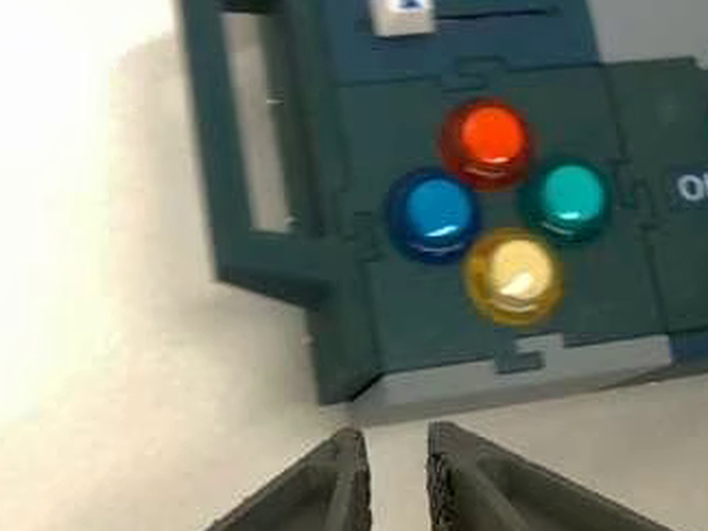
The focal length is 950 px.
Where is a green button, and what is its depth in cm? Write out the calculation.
Position in the image: (569, 199)
Endpoints: (565, 165), (579, 234)
Span in the image = sqrt((579 - 565)**2 + (234 - 165)**2) = 70 px
Physical span ~ 2.4 cm
Distance = focal length * physical span / span in the image = 950 * 2.4 / 70 = 32.6 cm
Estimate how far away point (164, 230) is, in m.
0.386
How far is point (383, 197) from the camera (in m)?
0.314
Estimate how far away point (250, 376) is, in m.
0.378
